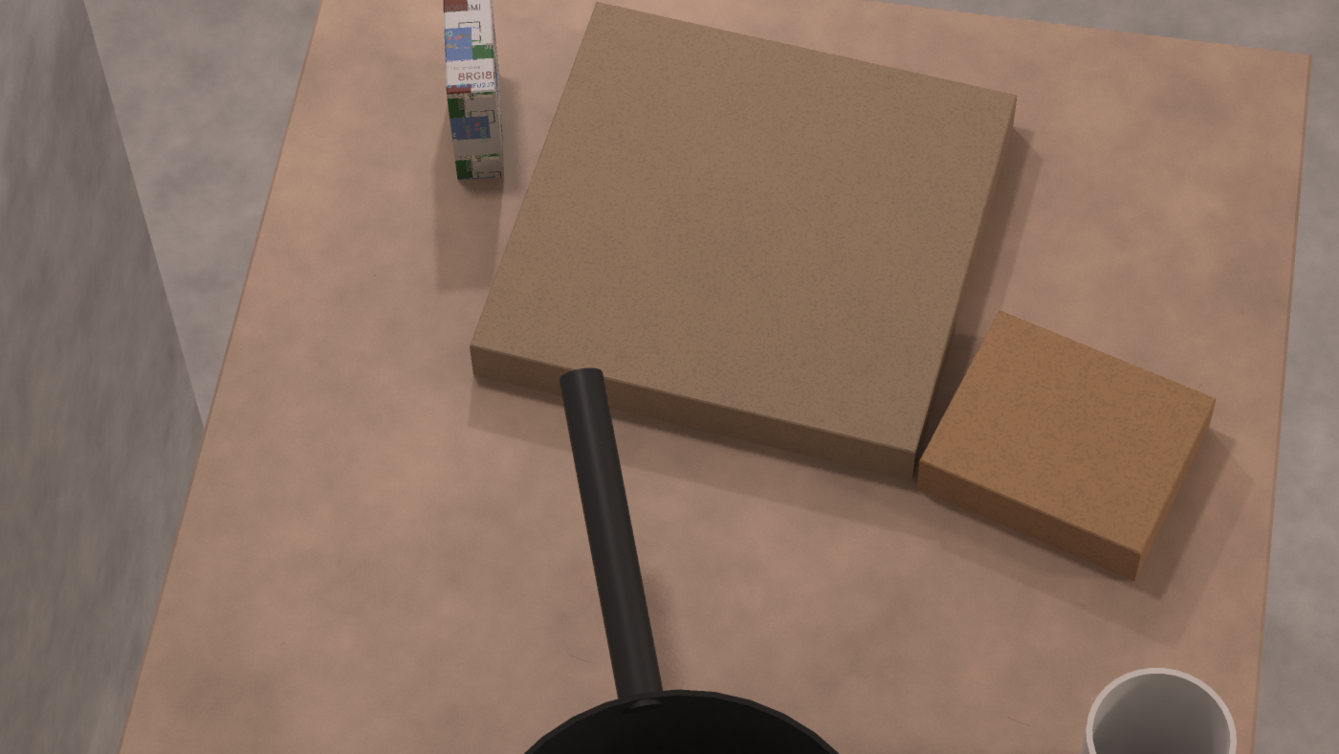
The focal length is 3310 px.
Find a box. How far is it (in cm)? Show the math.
Pixel: (749, 238)
Endpoints: (529, 182), (966, 288)
Apparent size = sqrt((966 - 529)^2 + (288 - 182)^2) = 450 px
True size ≈ 24.6 cm
Distance = focal length * true size / apparent size = 3310 * 24.6 / 450 = 180.9 cm
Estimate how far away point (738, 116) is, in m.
1.835
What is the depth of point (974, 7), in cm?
282.6
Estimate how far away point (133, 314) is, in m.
2.284
